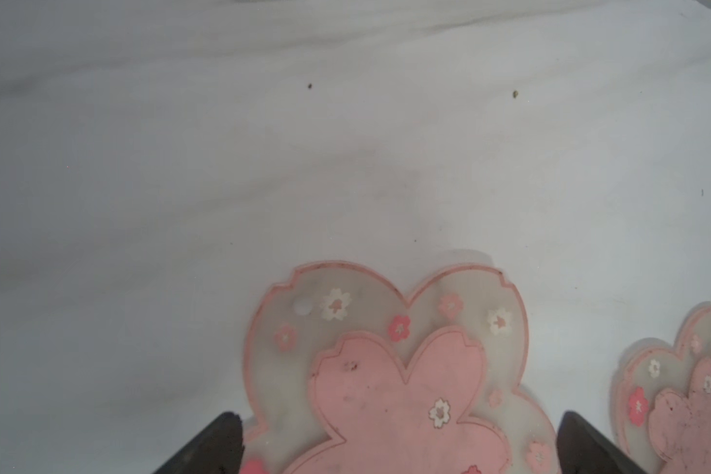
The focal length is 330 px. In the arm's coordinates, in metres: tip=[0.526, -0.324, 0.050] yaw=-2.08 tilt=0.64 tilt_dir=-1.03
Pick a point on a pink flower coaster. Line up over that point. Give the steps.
Pink flower coaster: at (400, 442)
Where the gripper would land: (364, 393)
Gap right in the picture ≈ 0.014 m
Gap up in the picture ≈ -0.019 m
Picture right, in the arm's axes = (cos(yaw), sin(yaw)) = (cos(-2.08), sin(-2.08)) = (-0.487, -0.873)
Picture up, in the arm's axes = (-sin(yaw), cos(yaw)) = (0.873, -0.487)
Move = gap right × picture right + gap up × picture up = 0.014 × (-0.487, -0.873) + (-0.019) × (0.873, -0.487) = (-0.023, -0.003) m
Goal = tip + move = (0.526, -0.324) + (-0.023, -0.003) = (0.503, -0.327) m
Length of the move = √((-0.023)² + (-0.003)²) = 0.023 m
Lined up before moving (within 0.02 m)? 0.023 ≥ 0.02, so no
